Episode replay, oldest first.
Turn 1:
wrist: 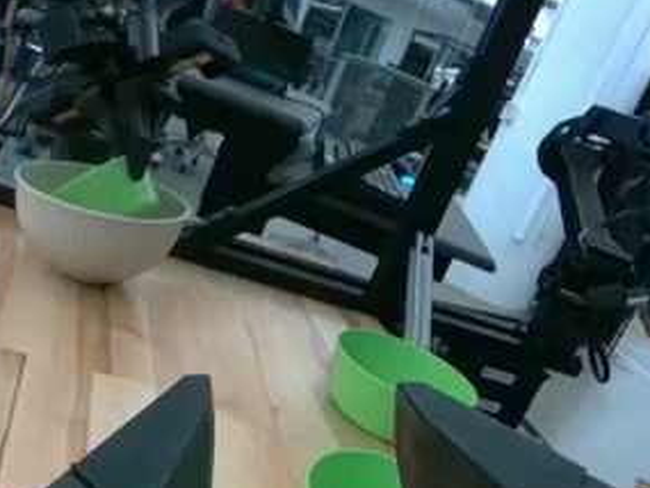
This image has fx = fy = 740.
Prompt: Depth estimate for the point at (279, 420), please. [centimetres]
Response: 53.4 centimetres

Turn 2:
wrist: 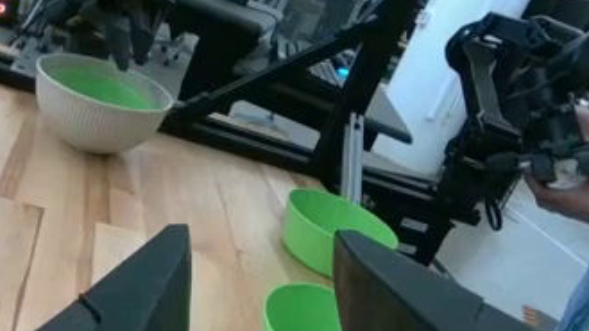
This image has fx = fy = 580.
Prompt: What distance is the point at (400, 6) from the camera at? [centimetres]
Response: 75.9 centimetres

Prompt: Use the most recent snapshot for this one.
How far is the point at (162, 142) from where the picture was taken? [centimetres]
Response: 73.4 centimetres

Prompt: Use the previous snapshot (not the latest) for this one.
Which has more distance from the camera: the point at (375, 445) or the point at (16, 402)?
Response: the point at (375, 445)

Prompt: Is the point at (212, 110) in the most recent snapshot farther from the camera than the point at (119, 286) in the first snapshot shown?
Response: yes

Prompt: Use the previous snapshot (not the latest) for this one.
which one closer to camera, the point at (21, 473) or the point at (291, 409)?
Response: the point at (21, 473)

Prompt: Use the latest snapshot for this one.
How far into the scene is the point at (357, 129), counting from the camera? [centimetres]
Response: 82.9 centimetres

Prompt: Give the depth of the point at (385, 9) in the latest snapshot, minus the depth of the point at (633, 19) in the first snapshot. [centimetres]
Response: -259.6 centimetres

